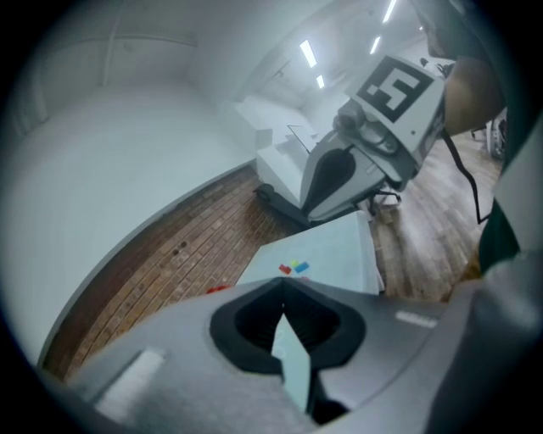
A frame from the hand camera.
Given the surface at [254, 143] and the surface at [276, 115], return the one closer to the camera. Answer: the surface at [254, 143]
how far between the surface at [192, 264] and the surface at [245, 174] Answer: 100 cm
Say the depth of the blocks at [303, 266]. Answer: 52 cm
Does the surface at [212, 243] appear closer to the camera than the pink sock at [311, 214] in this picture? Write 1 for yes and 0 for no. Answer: not in frame
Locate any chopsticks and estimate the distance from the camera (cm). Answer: not found
